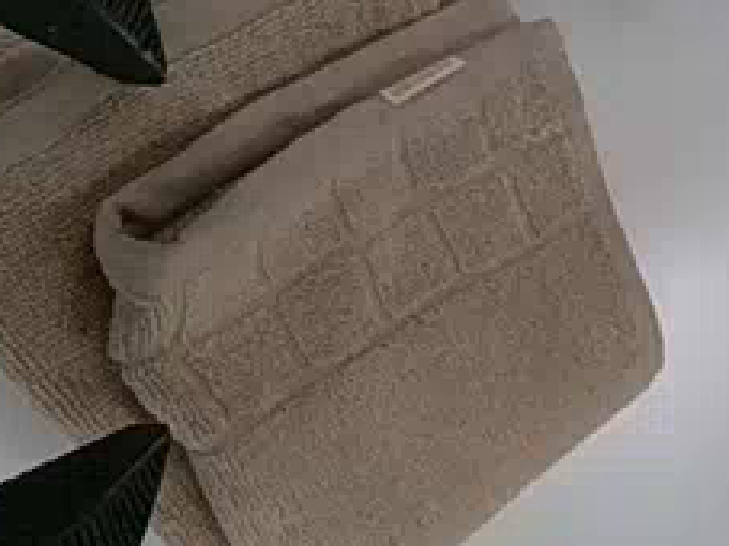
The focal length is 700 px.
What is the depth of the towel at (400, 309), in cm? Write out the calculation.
Real span ≈ 16.3 cm
Endpoints: (180, 440), (603, 189)
Span in the image = √((603 − 180)² + (440 − 189)²) = 492 px
Distance from the camera = focal length × real span ÷ span in the image = 700 × 16.3 ÷ 492 = 23.2 cm
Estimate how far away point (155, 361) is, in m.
0.190
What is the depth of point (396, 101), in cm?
21.4
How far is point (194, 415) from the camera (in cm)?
19.8
